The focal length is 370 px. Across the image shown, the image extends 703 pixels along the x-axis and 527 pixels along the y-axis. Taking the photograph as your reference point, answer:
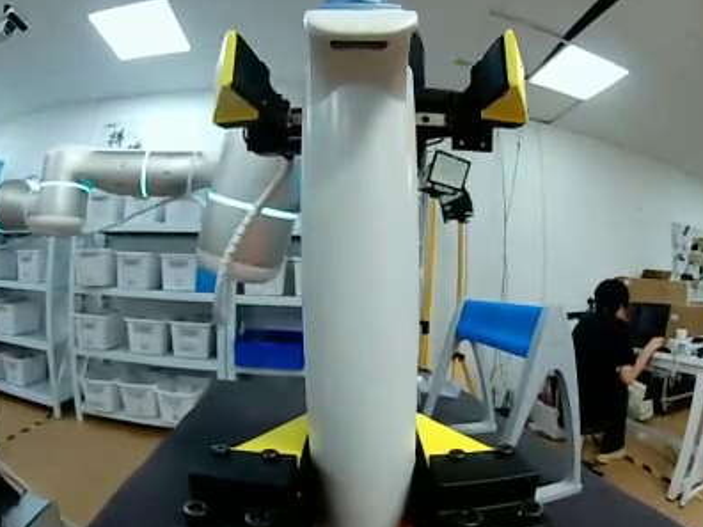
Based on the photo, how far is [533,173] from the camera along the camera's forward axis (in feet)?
9.71

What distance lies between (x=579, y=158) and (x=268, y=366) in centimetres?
326.1

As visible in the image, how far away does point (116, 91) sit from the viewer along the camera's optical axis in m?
2.54

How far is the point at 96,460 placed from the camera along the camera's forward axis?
153.6cm

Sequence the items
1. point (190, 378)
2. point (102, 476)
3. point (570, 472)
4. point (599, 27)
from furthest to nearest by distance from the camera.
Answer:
point (190, 378)
point (599, 27)
point (102, 476)
point (570, 472)

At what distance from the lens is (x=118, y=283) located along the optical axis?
2113 mm

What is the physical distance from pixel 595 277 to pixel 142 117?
14.046 feet

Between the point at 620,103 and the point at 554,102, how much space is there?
606 mm

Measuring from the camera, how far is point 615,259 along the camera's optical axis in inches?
118.20

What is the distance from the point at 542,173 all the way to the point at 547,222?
45.5 cm

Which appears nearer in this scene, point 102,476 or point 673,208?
point 102,476

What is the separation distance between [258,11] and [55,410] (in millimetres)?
3008

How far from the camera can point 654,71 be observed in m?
1.76

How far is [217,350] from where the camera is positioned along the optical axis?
7.493 ft

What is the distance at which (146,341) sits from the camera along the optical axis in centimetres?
211.9

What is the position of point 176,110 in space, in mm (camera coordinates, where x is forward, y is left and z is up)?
(2705, 1461, 1283)

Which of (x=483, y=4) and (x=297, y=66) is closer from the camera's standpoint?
(x=483, y=4)

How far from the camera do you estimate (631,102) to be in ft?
7.42

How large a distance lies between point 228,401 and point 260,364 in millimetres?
1338

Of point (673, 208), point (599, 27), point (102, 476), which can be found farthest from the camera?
point (673, 208)

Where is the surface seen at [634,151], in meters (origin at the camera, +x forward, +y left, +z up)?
(3.141, -3.100, 1.291)

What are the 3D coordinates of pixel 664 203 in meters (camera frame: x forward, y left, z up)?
(3.145, -3.567, 0.754)

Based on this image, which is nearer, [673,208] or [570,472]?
[570,472]
